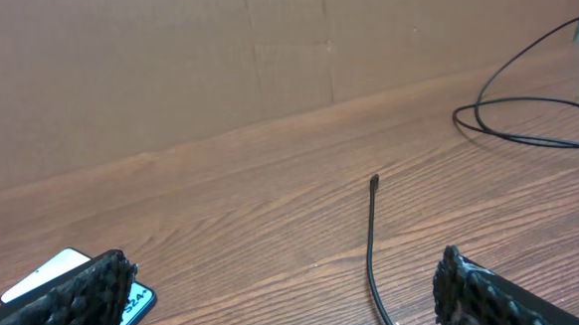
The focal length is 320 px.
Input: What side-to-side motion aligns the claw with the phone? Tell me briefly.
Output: 9.4 in to the left, roughly.
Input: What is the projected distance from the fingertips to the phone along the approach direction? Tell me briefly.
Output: 7.7 in.
